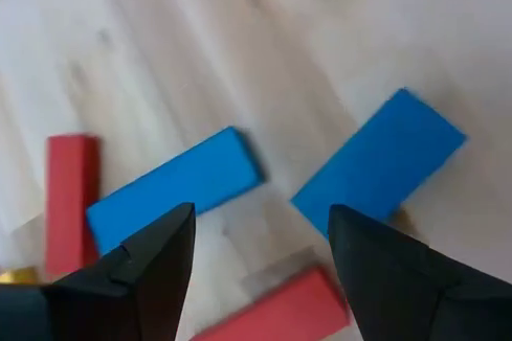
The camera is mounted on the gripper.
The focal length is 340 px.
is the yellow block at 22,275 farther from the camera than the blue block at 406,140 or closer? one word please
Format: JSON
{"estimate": "farther"}
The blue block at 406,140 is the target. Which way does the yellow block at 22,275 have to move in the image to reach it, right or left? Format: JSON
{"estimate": "right"}
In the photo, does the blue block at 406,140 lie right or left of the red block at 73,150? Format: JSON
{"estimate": "right"}
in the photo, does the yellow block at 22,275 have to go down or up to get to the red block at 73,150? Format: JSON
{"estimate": "up"}
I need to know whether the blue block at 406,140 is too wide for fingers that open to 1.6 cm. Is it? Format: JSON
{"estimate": true}
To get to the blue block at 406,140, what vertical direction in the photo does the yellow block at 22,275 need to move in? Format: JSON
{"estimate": "up"}
